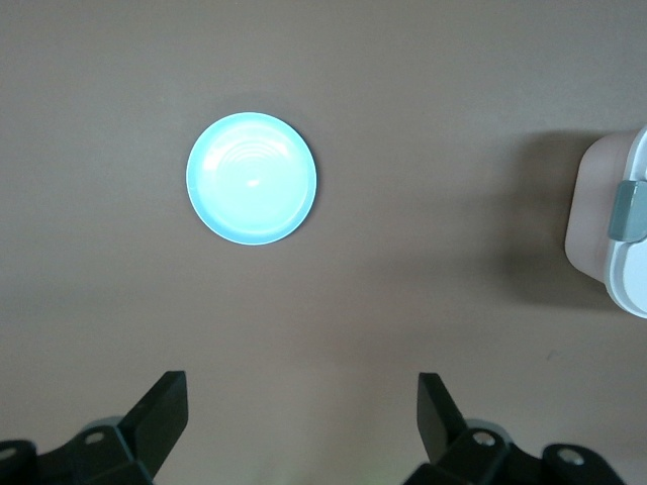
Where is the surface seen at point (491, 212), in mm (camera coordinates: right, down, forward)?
(241, -50, 570)

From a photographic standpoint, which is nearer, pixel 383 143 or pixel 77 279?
pixel 383 143

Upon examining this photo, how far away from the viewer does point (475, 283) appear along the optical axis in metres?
0.59

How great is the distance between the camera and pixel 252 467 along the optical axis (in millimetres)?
665

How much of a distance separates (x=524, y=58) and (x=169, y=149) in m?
0.52

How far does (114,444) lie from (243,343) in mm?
536

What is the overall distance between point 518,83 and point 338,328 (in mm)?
437

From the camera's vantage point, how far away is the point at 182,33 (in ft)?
1.78

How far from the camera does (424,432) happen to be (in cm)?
13.8

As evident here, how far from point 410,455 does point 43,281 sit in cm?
66.0

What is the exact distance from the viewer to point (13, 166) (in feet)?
1.92

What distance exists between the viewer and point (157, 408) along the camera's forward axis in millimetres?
124

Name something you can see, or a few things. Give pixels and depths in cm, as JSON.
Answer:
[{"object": "blue plate", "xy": [252, 178], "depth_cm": 56.9}]

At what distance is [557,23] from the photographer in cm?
52.0

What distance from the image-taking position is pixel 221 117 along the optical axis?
56.1 centimetres

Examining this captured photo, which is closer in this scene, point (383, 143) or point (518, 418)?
point (383, 143)

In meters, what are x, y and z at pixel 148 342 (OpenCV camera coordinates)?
(-0.289, 0.154, 0.630)

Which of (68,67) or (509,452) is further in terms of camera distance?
(68,67)
